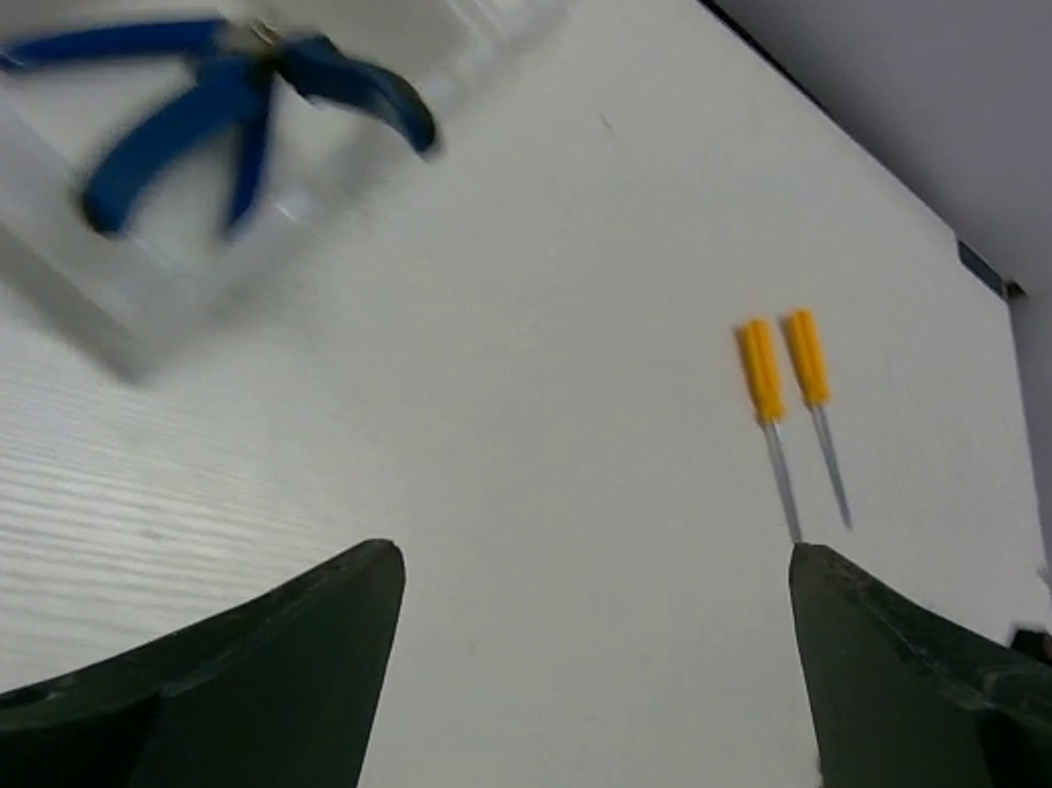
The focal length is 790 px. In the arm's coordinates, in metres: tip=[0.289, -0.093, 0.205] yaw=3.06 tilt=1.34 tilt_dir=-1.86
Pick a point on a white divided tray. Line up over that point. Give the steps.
White divided tray: pixel (133, 292)
Where the gripper would land: (244, 660)
Error right in the picture ≈ -0.067 m
Error up in the picture ≈ 0.106 m
Picture right, in the arm's axes = (cos(yaw), sin(yaw)) = (cos(3.06), sin(3.06)) = (-0.997, 0.082)
Picture up, in the arm's axes = (-sin(yaw), cos(yaw)) = (-0.082, -0.997)
Move = error right × picture right + error up × picture up = -0.067 × (-0.997, 0.082) + 0.106 × (-0.082, -0.997) = (0.058, -0.111) m
New position = tip + move = (0.289, -0.093) + (0.058, -0.111) = (0.347, -0.204) m
Distance to move = √(0.058² + (-0.111)²) = 0.125 m
Lined up before the move (within 0.02 m)? 0.125 ≥ 0.02, so no
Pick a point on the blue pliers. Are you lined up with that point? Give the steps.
Blue pliers: pixel (240, 61)
Where the gripper would land: (244, 660)
Error right in the picture ≈ -0.055 m
Error up in the picture ≈ 0.209 m
Picture right, in the arm's axes = (cos(yaw), sin(yaw)) = (cos(3.06), sin(3.06)) = (-0.997, 0.082)
Picture up, in the arm's axes = (-sin(yaw), cos(yaw)) = (-0.082, -0.997)
Move = error right × picture right + error up × picture up = -0.055 × (-0.997, 0.082) + 0.209 × (-0.082, -0.997) = (0.038, -0.213) m
New position = tip + move = (0.289, -0.093) + (0.038, -0.213) = (0.327, -0.306) m
Distance to move = √(0.038² + (-0.213)²) = 0.216 m
Lined up (within 0.02 m)? 0.216 ≥ 0.02, so no
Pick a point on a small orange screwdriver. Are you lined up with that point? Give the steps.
Small orange screwdriver: pixel (799, 324)
Where the gripper would land: (244, 660)
Error right in the picture ≈ 0.319 m
Error up in the picture ≈ 0.261 m
Picture right, in the arm's axes = (cos(yaw), sin(yaw)) = (cos(3.06), sin(3.06)) = (-0.997, 0.082)
Picture up, in the arm's axes = (-sin(yaw), cos(yaw)) = (-0.082, -0.997)
Move = error right × picture right + error up × picture up = 0.319 × (-0.997, 0.082) + 0.261 × (-0.082, -0.997) = (-0.339, -0.234) m
New position = tip + move = (0.289, -0.093) + (-0.339, -0.234) = (-0.050, -0.327) m
Distance to move = √((-0.339)² + (-0.234)²) = 0.412 m
Lined up (within 0.02 m)? 0.412 ≥ 0.02, so no
